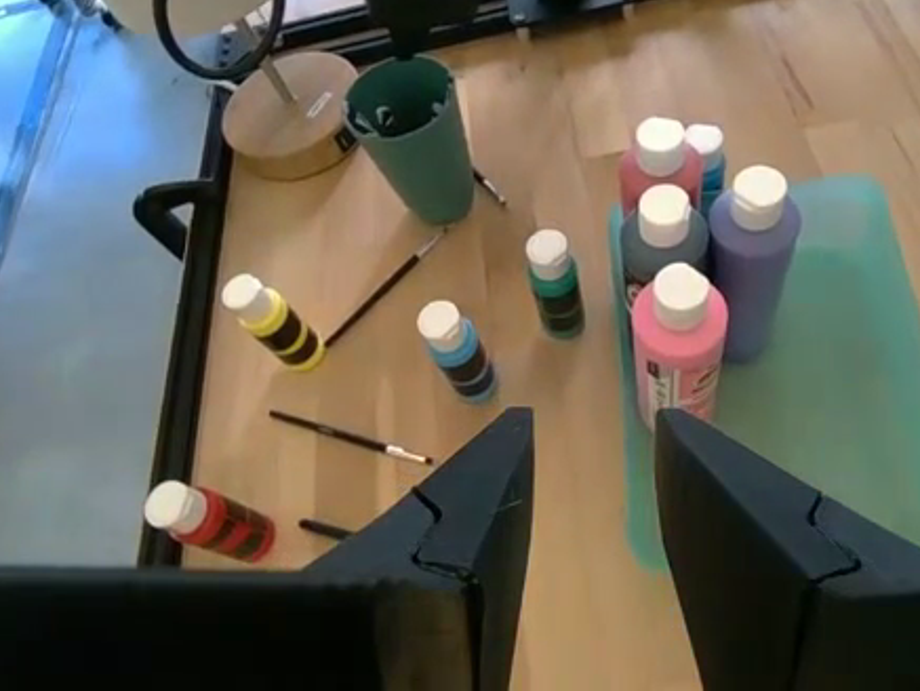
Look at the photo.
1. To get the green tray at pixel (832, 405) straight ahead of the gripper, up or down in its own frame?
down
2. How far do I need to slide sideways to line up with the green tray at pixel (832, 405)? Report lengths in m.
right 0.193m
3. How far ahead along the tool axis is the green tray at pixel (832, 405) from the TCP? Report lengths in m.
0.313m
